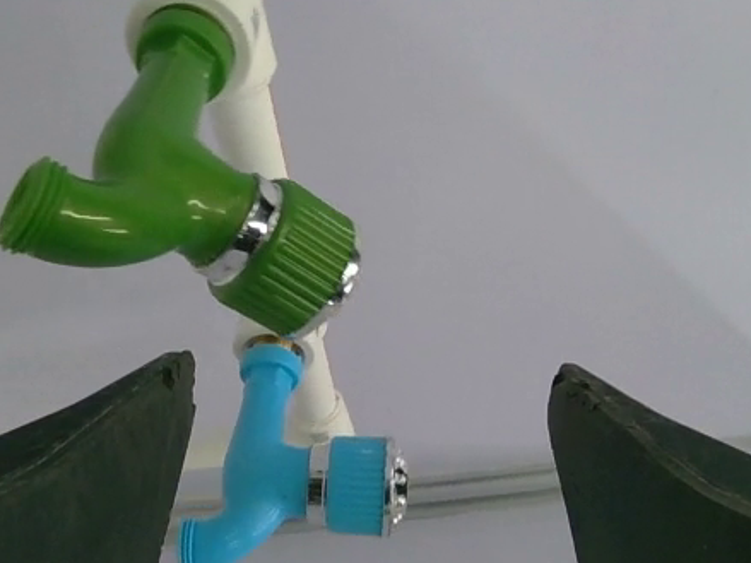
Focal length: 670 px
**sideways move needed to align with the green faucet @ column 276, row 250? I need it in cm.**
2.2 centimeters to the left

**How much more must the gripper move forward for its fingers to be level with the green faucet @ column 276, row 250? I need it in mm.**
roughly 30 millimeters

